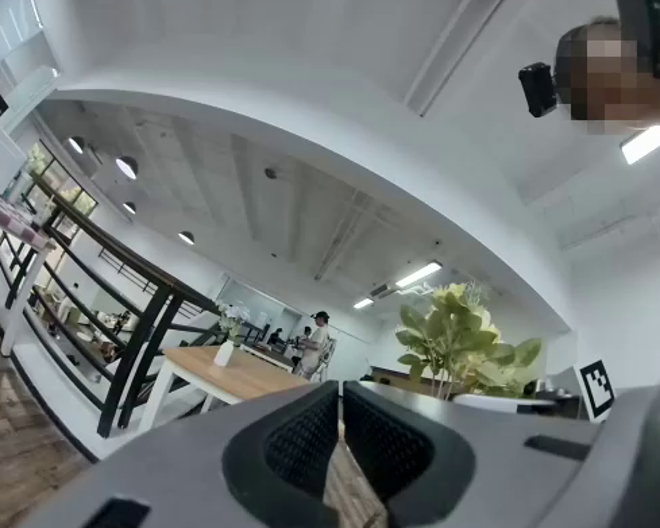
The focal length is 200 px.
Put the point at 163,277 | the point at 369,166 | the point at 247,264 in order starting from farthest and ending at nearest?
the point at 247,264 > the point at 369,166 > the point at 163,277

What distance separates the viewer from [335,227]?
4792 mm

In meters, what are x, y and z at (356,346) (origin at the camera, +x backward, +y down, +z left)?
(-7.173, 3.077, -1.010)

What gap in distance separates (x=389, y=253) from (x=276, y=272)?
14.943 feet

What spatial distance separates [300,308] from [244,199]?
13.629ft

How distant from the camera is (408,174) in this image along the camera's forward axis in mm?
1561

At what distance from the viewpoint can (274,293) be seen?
24.027 ft

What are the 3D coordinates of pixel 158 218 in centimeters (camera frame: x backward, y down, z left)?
(-678.4, -197.8, 683.2)

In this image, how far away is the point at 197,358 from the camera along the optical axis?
2.671 ft

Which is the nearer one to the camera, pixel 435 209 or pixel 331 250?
pixel 435 209

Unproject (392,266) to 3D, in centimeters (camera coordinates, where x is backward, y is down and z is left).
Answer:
(-493.7, 5.4, -154.3)

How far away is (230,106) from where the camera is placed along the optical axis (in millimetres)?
1400

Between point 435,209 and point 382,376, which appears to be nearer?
point 435,209

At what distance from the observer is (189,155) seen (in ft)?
14.40

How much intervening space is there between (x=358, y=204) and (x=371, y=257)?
169.3 centimetres

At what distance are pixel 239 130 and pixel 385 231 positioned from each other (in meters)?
3.15

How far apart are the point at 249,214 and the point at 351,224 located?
11.200 ft

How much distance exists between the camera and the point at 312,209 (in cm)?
456.2

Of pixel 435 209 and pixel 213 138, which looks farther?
pixel 213 138

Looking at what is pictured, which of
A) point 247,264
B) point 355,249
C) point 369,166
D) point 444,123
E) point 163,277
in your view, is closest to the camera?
point 163,277

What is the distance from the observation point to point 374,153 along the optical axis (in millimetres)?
1568

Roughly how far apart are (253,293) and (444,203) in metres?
7.14

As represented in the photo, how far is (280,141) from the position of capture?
150.2 cm
